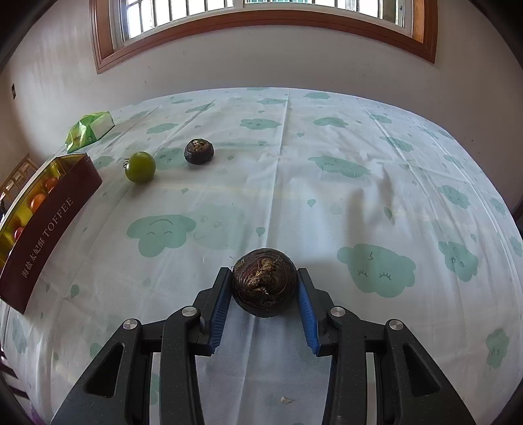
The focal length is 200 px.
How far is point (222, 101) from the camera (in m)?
0.39
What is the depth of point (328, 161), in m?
0.22
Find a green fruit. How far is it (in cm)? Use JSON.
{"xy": [140, 167], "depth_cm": 18.8}
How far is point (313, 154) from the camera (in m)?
0.23
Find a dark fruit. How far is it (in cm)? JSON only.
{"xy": [264, 275], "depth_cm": 10.3}
